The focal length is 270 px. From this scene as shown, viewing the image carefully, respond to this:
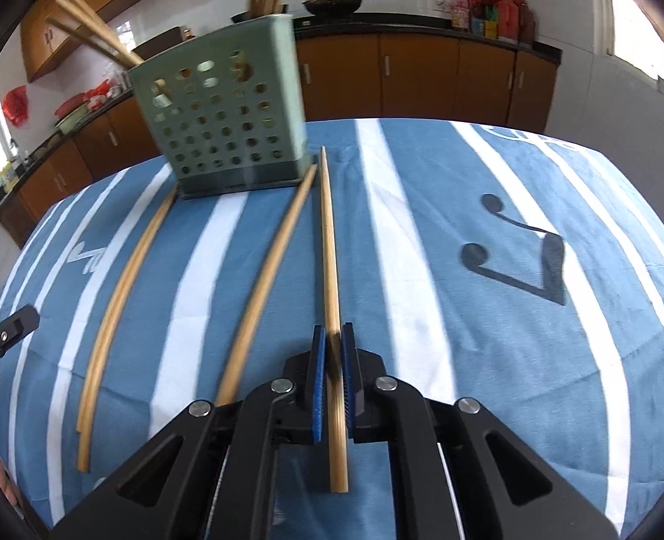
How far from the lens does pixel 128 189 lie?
273 millimetres

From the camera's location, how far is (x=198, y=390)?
0.116 metres

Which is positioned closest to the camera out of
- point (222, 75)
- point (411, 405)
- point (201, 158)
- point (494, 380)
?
point (411, 405)

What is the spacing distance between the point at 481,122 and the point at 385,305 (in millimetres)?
1571

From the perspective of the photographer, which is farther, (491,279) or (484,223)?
(484,223)

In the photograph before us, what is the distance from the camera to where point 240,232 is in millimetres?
186

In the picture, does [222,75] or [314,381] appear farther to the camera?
[222,75]

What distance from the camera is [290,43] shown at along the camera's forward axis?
5.65 inches

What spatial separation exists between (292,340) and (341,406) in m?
0.042

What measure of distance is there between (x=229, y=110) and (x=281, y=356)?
6.73 inches

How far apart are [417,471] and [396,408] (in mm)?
23

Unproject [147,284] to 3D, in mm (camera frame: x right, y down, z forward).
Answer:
(-137, 11, 164)

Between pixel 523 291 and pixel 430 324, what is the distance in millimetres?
68

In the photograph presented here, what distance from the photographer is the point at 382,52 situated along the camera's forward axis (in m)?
0.911

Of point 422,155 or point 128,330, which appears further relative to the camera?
point 422,155

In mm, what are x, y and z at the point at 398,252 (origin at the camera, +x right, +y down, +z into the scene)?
(41, -11, 161)

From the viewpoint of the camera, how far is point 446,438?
2.52 inches

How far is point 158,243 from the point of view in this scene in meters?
0.191

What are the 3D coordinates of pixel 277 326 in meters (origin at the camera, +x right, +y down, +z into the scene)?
(-0.029, 0.030, 0.137)

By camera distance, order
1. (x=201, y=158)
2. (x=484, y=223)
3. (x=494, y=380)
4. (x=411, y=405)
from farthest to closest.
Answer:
(x=201, y=158) → (x=484, y=223) → (x=494, y=380) → (x=411, y=405)

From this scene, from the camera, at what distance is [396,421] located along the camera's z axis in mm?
63

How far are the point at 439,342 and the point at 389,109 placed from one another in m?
1.354

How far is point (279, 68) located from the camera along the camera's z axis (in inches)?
5.37
